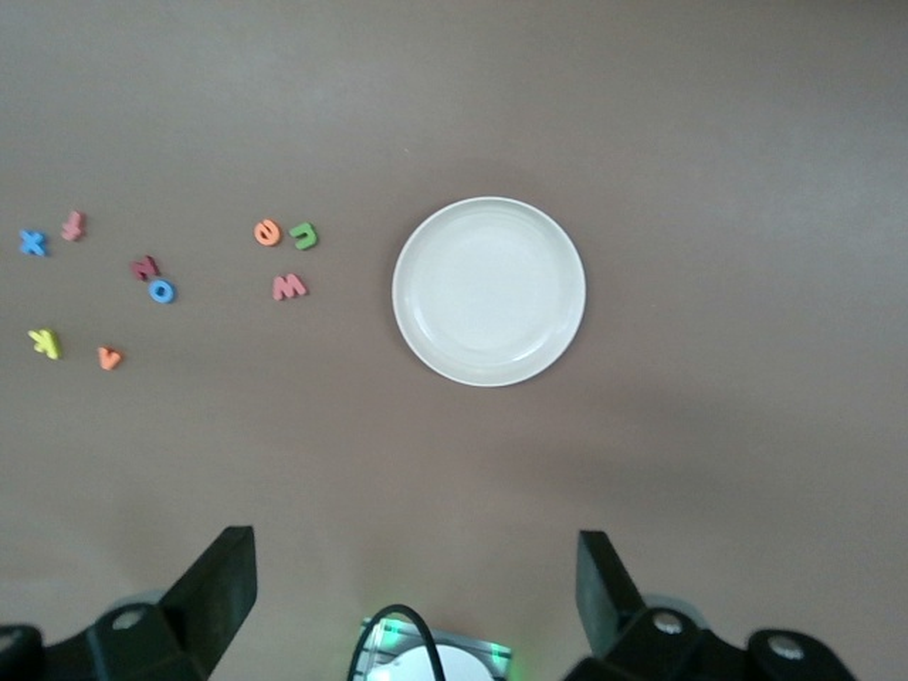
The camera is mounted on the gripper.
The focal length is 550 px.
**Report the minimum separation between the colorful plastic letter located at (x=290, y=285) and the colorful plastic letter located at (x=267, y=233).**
34 mm.

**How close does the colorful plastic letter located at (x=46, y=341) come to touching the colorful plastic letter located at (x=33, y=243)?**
82 mm.

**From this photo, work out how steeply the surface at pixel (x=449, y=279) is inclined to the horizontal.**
2°.

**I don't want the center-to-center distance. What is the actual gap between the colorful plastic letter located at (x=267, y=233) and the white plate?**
128 mm.

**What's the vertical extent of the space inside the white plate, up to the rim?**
17 mm.

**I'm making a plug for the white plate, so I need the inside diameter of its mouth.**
187 mm.

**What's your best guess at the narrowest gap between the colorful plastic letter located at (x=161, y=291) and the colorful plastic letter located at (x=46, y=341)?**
129 mm.

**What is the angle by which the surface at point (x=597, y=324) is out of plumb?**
90°.

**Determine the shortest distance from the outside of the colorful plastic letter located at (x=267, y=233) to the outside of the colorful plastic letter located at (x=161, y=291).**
112 mm.

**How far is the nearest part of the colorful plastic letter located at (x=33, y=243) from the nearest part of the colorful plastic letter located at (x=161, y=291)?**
118 mm.

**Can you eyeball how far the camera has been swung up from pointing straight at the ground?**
14°.

